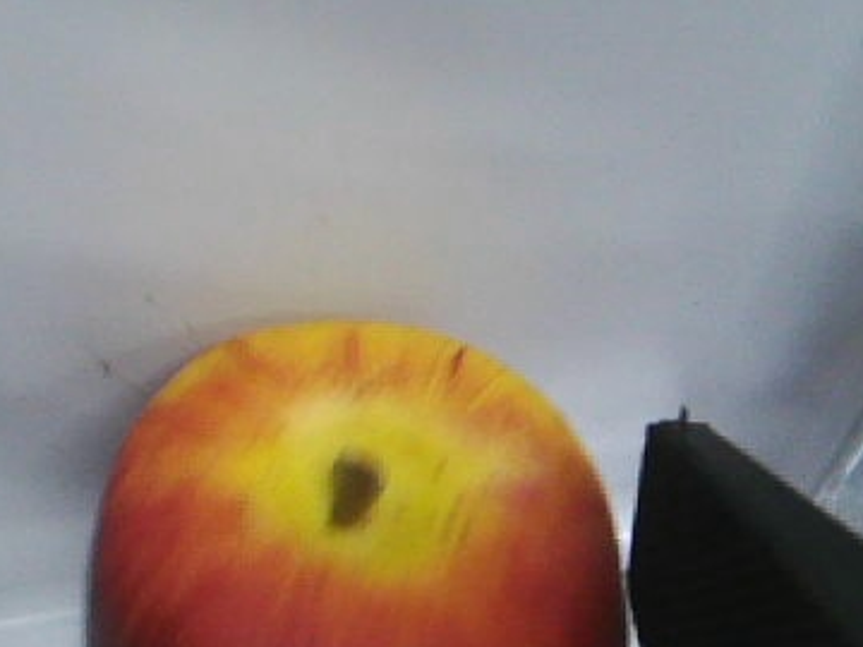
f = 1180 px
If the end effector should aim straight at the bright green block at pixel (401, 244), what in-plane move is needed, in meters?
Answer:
No bright green block in view, so I can't say.
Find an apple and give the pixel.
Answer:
(355, 602)
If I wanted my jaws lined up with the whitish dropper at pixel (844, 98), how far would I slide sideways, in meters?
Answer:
I can't spot any whitish dropper.
